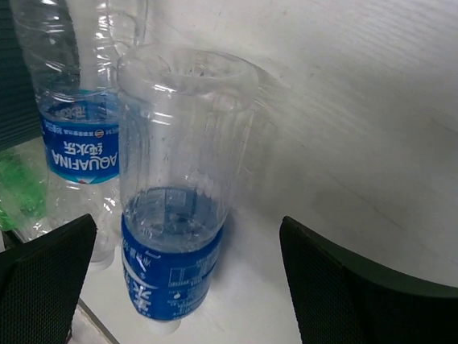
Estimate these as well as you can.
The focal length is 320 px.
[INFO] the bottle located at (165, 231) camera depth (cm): 17.4
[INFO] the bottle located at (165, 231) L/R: left
